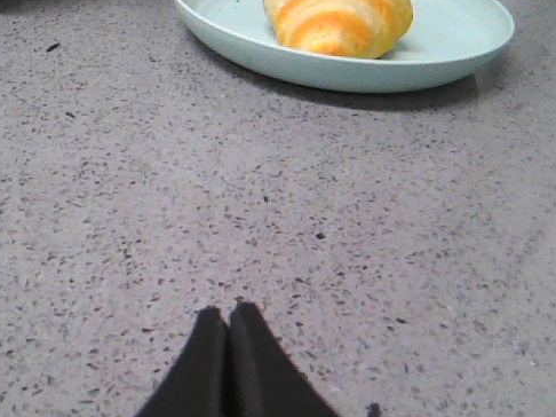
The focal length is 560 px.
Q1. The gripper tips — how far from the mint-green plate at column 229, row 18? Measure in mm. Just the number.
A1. 282

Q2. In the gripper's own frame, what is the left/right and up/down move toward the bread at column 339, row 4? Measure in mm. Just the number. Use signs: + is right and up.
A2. [58, 61]

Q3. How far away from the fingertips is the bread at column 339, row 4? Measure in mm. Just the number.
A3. 224

